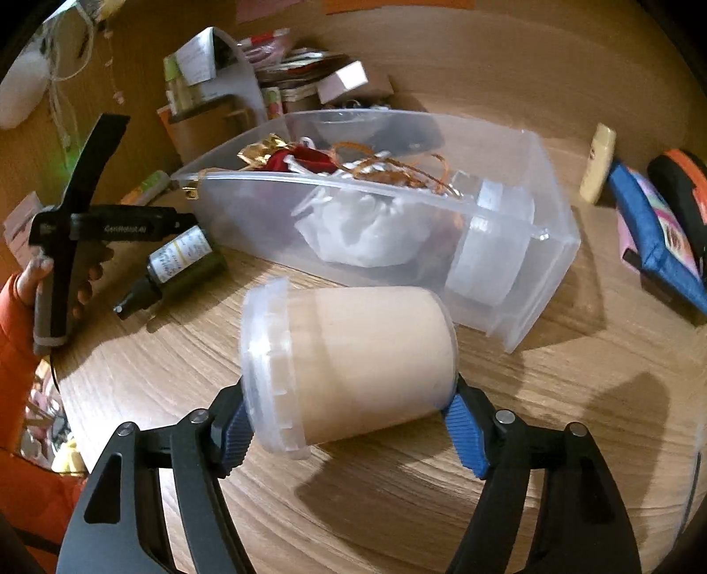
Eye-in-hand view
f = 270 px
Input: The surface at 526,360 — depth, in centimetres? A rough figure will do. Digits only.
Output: 12
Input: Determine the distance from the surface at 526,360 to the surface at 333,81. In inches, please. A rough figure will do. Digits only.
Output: 14
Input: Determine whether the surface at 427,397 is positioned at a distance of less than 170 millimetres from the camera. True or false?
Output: True.
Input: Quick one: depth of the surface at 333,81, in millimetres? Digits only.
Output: 259
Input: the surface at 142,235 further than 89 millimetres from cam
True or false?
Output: True.
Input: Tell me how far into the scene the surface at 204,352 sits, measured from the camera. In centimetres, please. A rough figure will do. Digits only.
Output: 15
